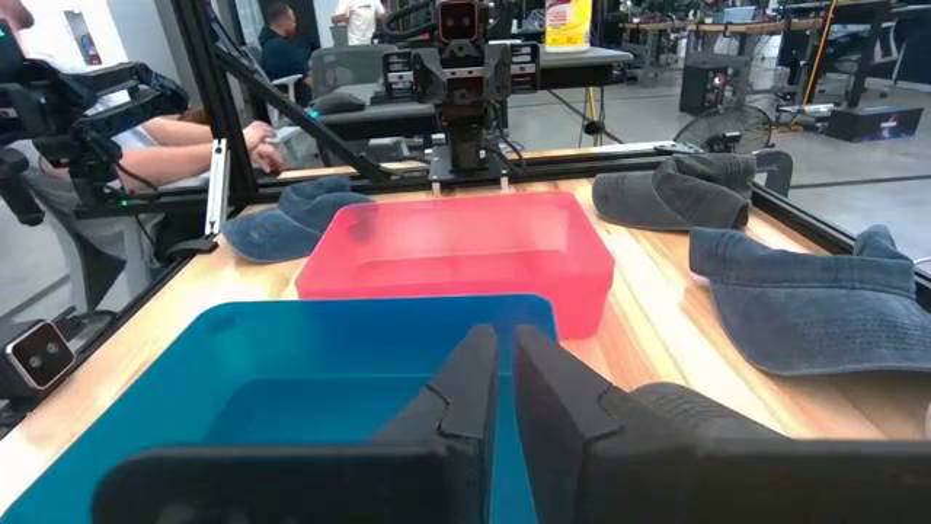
i need to know: does the stitched brim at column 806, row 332 go farther from the camera or closer to the camera when it's moved to the hat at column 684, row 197? -> farther
To put the stitched brim at the hat, which way in the frame must it move? Answer with up or down. -> up
Considering only horizontal position, should the stitched brim be moved right or left to be centred in the frame? -> left
